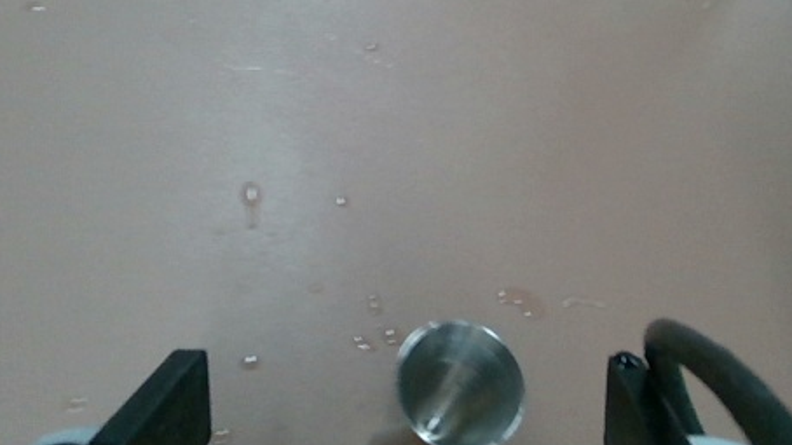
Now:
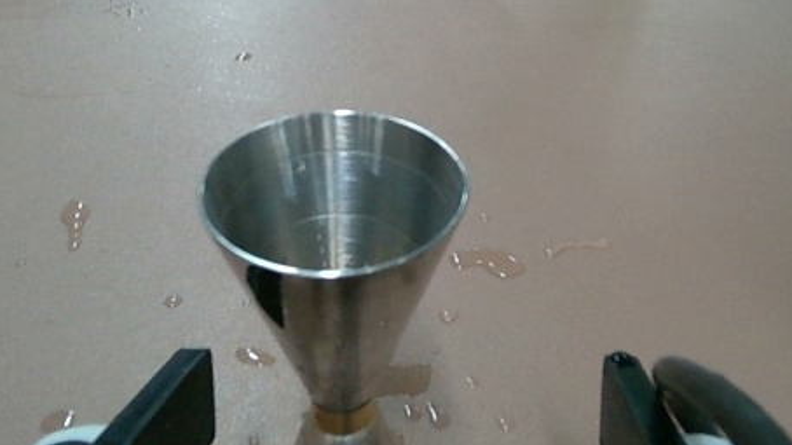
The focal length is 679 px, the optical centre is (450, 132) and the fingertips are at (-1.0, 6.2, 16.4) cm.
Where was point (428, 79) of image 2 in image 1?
[514, 102]
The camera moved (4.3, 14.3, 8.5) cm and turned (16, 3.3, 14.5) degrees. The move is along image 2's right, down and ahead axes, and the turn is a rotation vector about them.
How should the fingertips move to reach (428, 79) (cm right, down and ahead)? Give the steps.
Match in image 1: (514, 102)
Lens distortion: small
With the camera's turn undone = (514, 102) rotated by (-16, -3.3, -14.5) degrees = (491, 282)
Shift in y = 282 − 79 = 203 px
Pixels from centre = 282 − 132 = 150 px
Depth = (focal length × move down − pixels from centre × move ahead) ÷ shift = (679 × 14.3 − 150 × 8.5) ÷ 203 = (9709.7 − 1275) ÷ 203 = 8434.7 ÷ 203 = 41.6 cm
Right of the camera = (x − centre x) × depth ÷ focal length = (428 − 450) × 41.6 ÷ 679 = -1.3 cm
Down from the camera = (y − centre y) × depth ÷ focal length = (79 − 132) × 41.6 ÷ 679 = -3.2 cm
From the fingertips = (right, down, depth) − fingertips = (-1.3, -3.2, 41.6) − (-1.0, 6.2, 16.4) = (-0.3, -9.4, 25.2) cm
Would closing now pinch that exact spot? no
